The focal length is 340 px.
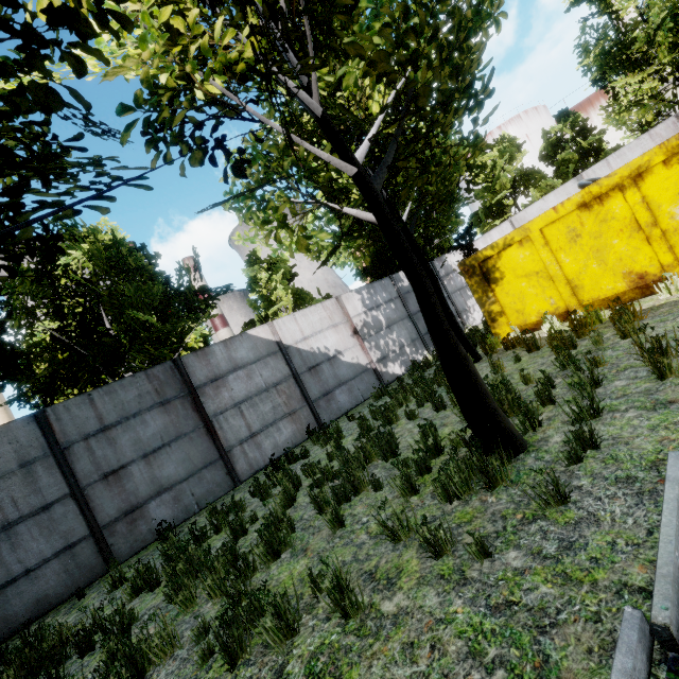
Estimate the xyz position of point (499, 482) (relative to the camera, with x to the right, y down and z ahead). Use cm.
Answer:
(163, 145, 346)

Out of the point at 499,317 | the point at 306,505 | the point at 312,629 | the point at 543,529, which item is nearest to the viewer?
the point at 543,529

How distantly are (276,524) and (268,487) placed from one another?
2438 millimetres

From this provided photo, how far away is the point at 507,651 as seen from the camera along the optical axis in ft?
6.35

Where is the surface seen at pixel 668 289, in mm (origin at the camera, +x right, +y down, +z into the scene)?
(6254, -957, 6445)

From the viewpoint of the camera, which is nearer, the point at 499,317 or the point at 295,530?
the point at 295,530

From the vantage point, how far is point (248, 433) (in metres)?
9.41

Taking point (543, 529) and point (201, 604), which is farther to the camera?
point (201, 604)

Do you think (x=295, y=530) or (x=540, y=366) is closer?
(x=295, y=530)

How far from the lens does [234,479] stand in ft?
29.0

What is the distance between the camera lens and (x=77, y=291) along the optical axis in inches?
533

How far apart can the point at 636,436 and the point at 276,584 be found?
3919 millimetres

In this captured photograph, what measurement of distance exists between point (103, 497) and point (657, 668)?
9.05 metres

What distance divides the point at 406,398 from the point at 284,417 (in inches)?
148

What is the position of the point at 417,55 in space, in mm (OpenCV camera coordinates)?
(816, -2971, 3555)

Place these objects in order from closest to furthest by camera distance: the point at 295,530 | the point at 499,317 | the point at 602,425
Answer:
1. the point at 602,425
2. the point at 295,530
3. the point at 499,317

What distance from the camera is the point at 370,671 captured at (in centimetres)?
223

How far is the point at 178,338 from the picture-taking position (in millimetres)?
12750

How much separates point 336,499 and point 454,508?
1846mm

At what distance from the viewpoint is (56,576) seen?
6.75 m

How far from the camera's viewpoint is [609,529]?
7.75 feet

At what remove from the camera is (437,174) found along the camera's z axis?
9523 mm

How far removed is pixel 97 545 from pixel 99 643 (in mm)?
3690
